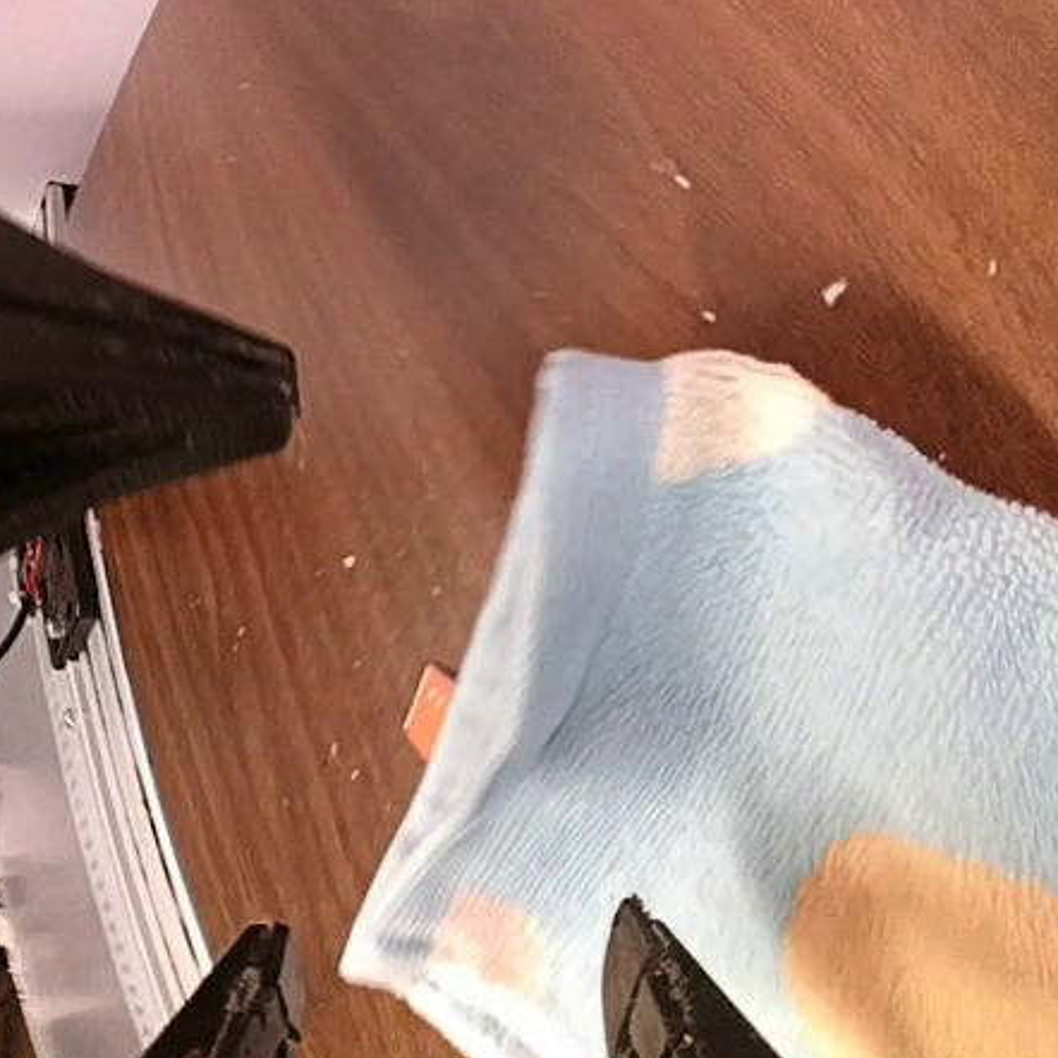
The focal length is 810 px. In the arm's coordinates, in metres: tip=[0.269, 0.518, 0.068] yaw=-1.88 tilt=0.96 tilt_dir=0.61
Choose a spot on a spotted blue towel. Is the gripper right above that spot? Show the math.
Spotted blue towel: pixel (798, 690)
Where the gripper would land: (622, 895)
Gap right in the picture: about 0.030 m
Gap up in the picture: about 0.034 m
Picture right, in the arm's axes = (cos(yaw), sin(yaw)) = (cos(-1.88), sin(-1.88)) = (-0.304, -0.953)
Picture up, in the arm's axes = (-sin(yaw), cos(yaw)) = (0.953, -0.304)
Move = gap right * picture right + gap up * picture up = 0.030 * (-0.304, -0.953) + 0.034 * (0.953, -0.304) = (0.023, -0.039) m
New position = tip + move = (0.269, 0.518) + (0.023, -0.039) = (0.292, 0.479) m
Length of the move = sqrt(0.023^2 + (-0.039)^2) = 0.045 m
Lined up (within 0.02 m)? 0.045 >= 0.02, so no
